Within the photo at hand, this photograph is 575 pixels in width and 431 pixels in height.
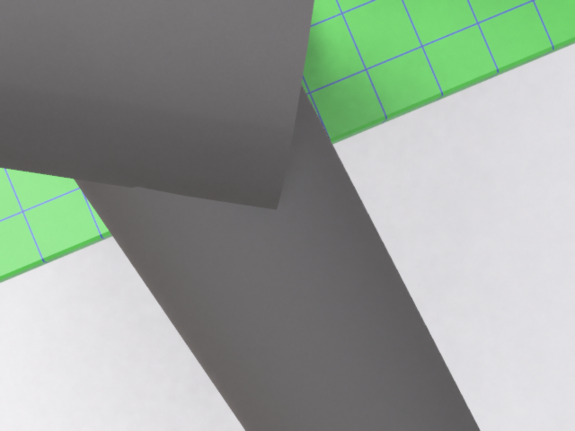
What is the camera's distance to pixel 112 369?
5.714 ft

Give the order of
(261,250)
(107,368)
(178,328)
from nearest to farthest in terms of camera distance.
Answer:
(261,250) < (178,328) < (107,368)

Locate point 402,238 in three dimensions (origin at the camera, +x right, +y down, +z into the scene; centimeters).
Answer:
(14.0, 2.8, 176.9)

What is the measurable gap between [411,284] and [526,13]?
2.954ft

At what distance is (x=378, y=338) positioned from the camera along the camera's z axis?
19.84 inches

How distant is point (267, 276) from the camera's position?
18.34 inches

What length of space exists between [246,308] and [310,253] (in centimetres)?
2.8

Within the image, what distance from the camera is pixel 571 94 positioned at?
5.873 feet

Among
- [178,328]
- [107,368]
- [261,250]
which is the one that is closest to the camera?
[261,250]

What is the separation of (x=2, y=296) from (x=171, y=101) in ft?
4.528

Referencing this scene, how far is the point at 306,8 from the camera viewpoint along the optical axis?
1.299 feet

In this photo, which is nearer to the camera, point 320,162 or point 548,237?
point 320,162

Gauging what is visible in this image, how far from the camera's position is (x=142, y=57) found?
0.397m

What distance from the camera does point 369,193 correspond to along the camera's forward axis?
5.807ft

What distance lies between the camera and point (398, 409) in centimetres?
52.0

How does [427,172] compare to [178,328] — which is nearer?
[178,328]

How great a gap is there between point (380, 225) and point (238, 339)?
4.238ft

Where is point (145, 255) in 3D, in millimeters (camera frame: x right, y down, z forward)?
(-45, 13, 467)

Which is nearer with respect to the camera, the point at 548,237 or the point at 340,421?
the point at 340,421

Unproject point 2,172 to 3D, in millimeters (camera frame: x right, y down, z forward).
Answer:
(-170, -25, 868)

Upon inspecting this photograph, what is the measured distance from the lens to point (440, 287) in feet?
5.799

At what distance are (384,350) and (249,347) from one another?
51 mm

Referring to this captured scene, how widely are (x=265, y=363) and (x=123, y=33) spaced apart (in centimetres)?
14.3
